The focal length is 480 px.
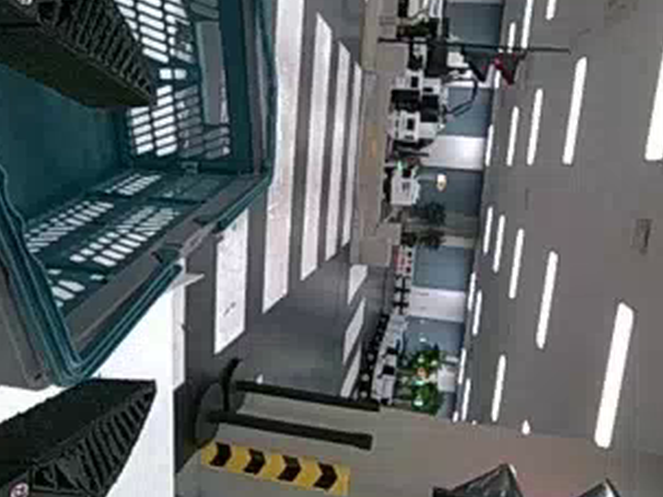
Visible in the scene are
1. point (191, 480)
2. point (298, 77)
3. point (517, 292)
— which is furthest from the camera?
point (517, 292)

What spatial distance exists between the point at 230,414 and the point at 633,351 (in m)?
3.062

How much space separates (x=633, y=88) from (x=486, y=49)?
2.126 meters

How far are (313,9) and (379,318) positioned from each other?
10058 millimetres

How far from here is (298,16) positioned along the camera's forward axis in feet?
10.968

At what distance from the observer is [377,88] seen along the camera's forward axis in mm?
7002

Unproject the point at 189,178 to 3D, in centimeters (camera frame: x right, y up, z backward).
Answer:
(-13.5, 6.7, -45.1)

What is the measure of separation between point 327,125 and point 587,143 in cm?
297.0

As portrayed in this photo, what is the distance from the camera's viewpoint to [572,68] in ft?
20.062

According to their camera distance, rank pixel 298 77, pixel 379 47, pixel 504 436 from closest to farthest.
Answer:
pixel 504 436
pixel 298 77
pixel 379 47

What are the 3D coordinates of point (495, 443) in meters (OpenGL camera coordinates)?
(0.962, -1.144, -2.780)

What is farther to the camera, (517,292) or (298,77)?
(517,292)

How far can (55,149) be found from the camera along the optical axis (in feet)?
1.285

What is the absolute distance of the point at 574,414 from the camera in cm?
474.7

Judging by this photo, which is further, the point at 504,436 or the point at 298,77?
the point at 298,77

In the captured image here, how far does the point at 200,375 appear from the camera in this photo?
8.008 feet

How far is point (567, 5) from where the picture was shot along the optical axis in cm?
653.6

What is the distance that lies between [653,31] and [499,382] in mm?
6281

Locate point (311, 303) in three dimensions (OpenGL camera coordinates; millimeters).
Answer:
(-195, -542, -4730)

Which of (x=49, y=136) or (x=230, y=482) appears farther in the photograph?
(x=230, y=482)

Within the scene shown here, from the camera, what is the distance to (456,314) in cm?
1447.4

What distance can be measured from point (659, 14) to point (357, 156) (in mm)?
3556

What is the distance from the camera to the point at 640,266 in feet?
11.992
